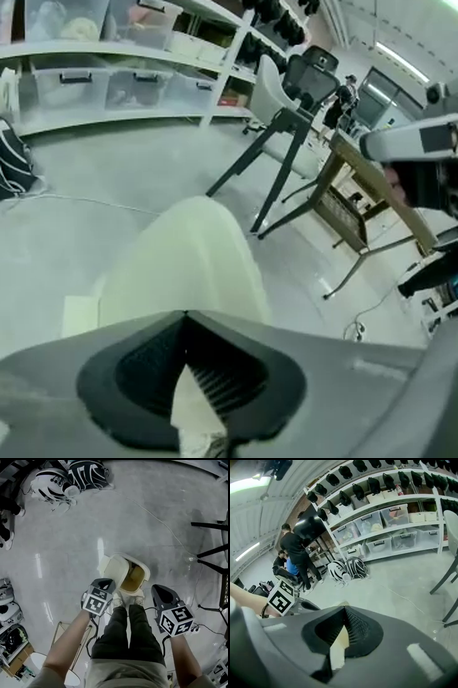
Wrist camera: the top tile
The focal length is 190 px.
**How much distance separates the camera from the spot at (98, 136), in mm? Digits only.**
957

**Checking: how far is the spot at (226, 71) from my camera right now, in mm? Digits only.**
1283

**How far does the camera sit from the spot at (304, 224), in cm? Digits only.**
137.1

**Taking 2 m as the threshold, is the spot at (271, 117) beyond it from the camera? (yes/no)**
No

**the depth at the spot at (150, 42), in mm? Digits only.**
718

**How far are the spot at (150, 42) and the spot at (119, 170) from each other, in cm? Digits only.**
79.8

